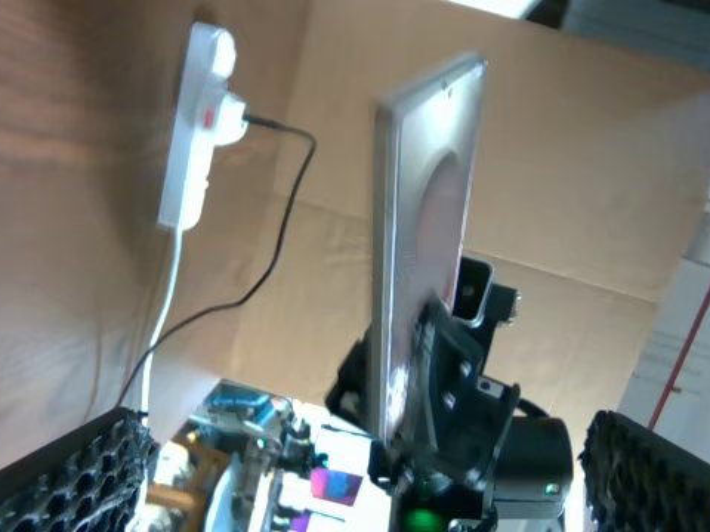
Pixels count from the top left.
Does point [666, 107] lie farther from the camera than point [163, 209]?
yes
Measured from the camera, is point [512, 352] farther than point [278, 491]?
no
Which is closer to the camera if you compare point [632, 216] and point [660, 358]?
point [632, 216]
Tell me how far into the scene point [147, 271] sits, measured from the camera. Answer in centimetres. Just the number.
52.6
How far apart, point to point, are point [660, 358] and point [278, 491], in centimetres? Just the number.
225.7
